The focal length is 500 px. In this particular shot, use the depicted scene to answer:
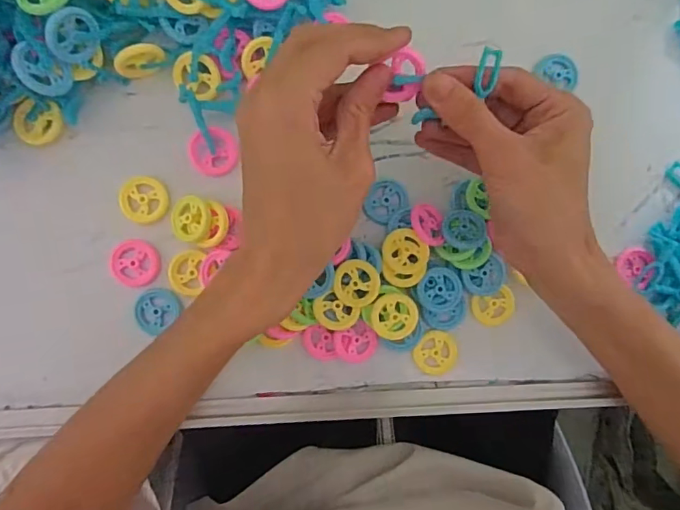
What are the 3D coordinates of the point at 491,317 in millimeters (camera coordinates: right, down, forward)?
(103, 43, 333)

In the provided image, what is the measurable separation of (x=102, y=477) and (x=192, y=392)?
6.6cm

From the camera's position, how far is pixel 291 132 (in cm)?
22.2

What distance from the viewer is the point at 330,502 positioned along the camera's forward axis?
40.6 centimetres

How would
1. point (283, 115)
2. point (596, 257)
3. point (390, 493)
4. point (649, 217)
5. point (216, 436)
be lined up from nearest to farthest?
point (283, 115) → point (596, 257) → point (649, 217) → point (390, 493) → point (216, 436)

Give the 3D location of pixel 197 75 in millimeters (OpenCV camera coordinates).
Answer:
(-87, -110, 320)

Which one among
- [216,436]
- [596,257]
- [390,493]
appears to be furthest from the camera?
[216,436]

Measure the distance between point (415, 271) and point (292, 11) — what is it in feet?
0.575

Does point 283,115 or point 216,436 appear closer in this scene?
point 283,115

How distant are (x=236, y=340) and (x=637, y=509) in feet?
2.572

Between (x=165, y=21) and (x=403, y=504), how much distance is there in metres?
0.390

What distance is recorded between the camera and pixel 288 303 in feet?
0.807

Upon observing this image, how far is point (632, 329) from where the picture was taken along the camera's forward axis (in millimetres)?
268

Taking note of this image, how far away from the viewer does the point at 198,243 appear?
0.320m

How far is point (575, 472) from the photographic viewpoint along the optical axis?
500 mm

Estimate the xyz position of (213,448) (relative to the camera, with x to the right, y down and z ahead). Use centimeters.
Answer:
(-13.4, 20.7, 52.5)

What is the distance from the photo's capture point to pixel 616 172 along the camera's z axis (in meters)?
0.346

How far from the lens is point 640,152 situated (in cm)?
34.7

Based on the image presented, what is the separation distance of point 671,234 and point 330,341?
24.0cm

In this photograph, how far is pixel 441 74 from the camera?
254 mm

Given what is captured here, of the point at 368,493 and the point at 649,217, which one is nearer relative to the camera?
the point at 649,217

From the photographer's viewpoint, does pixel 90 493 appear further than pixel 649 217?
No

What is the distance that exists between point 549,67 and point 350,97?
0.170 m
